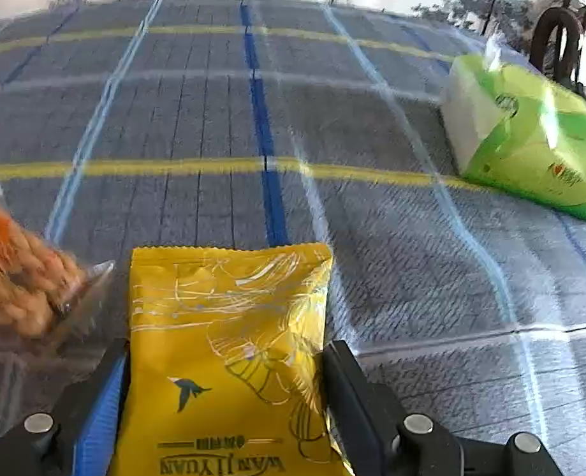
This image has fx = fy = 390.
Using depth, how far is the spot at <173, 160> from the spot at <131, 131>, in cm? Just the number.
4.0
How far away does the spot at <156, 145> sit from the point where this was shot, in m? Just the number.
0.202
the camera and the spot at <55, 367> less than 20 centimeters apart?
yep
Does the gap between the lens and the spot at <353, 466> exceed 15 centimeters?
nope
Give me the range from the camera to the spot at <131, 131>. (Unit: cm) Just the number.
20.9
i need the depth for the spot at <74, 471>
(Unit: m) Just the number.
0.057
